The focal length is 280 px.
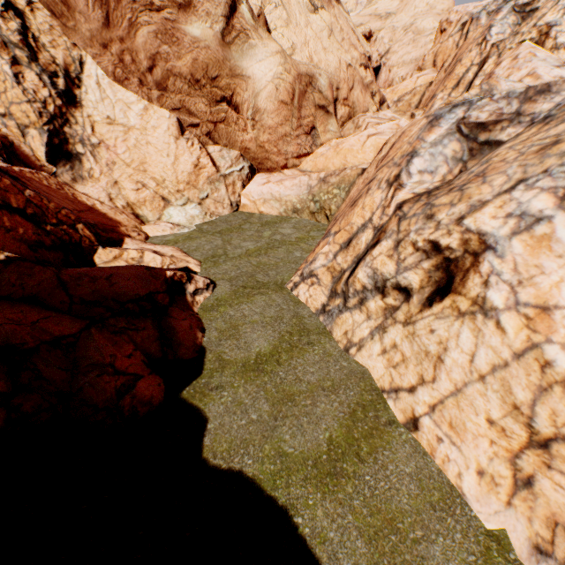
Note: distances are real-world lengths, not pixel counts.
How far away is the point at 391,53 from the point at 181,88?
159 ft

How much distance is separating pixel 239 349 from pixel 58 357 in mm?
4421

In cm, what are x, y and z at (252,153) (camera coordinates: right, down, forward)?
(-206, -902, 1970)

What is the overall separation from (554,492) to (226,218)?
1697cm

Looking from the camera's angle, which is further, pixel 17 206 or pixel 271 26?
pixel 271 26

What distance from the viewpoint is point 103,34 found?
15.2 meters

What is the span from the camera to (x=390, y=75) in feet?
154

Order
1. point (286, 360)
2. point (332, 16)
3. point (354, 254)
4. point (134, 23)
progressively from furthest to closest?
1. point (332, 16)
2. point (134, 23)
3. point (354, 254)
4. point (286, 360)

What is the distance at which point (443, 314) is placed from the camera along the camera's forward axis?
6098mm

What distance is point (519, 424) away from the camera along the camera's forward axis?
16.1ft

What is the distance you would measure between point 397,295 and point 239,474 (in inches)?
213

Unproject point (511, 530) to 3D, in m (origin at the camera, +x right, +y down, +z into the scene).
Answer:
(4.09, 4.42, 5.05)

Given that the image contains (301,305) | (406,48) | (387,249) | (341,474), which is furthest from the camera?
(406,48)

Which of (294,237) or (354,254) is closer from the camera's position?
(354,254)

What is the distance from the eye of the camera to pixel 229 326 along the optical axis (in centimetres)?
920

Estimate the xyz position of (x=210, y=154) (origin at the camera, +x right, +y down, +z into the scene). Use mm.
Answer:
(-4775, -8467, 18750)

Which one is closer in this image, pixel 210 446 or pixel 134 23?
pixel 210 446

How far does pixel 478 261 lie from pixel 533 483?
4185mm

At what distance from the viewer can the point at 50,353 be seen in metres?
6.87

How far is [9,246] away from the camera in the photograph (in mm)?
8500

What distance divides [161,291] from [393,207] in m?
7.49

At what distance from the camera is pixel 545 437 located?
4688 millimetres

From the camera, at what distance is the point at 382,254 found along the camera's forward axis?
7.49 metres
